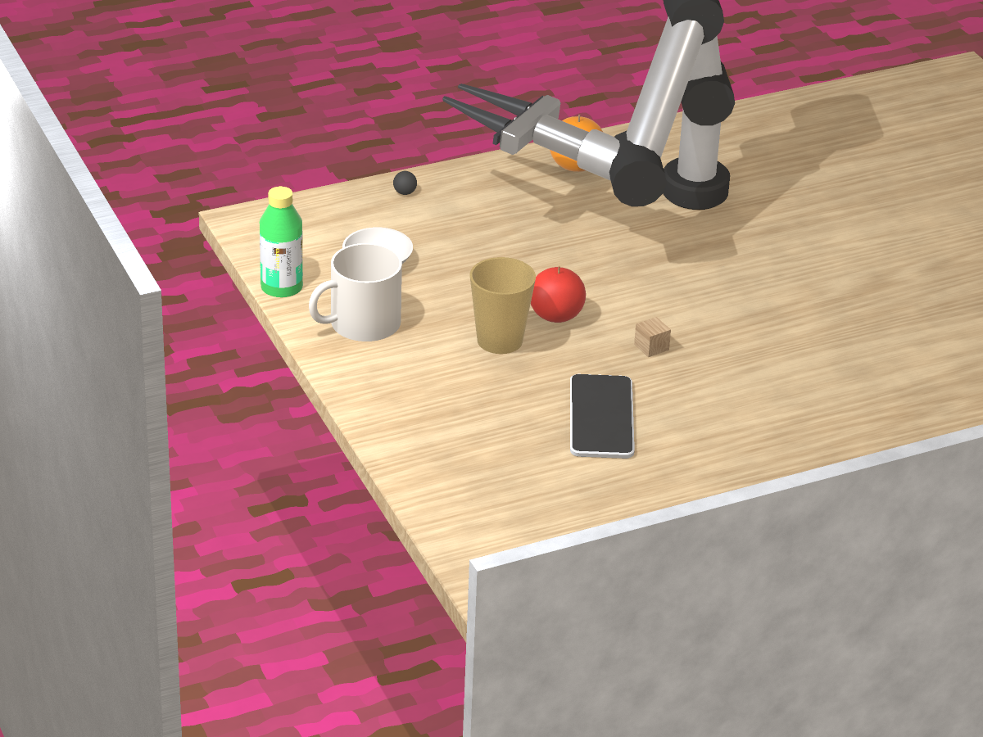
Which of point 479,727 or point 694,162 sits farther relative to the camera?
point 694,162

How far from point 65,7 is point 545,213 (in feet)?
6.877

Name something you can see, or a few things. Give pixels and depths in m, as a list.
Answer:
- phone (601, 416): 3.249 m
- cup (501, 302): 3.300 m

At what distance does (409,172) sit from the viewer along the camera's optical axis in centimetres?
363.3

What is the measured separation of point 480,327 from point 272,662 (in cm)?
79.0

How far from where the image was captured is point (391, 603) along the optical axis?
4012 millimetres

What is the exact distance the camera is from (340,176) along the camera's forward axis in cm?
495.7

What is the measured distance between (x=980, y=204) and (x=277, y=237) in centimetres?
97.2

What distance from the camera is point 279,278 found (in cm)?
342.3

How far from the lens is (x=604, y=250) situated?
3553 millimetres

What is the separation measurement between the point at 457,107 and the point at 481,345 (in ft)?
1.123

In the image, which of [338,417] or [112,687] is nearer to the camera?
[112,687]

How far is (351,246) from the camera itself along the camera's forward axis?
11.096 ft

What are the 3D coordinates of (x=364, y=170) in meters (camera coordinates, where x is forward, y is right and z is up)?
(4.975, -0.233, 0.362)

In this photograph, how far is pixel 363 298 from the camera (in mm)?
3332

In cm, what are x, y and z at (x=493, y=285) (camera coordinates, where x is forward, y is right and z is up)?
(336.9, 0.3, 10.3)

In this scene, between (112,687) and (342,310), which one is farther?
(342,310)

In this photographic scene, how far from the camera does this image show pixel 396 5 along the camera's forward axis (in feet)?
17.990
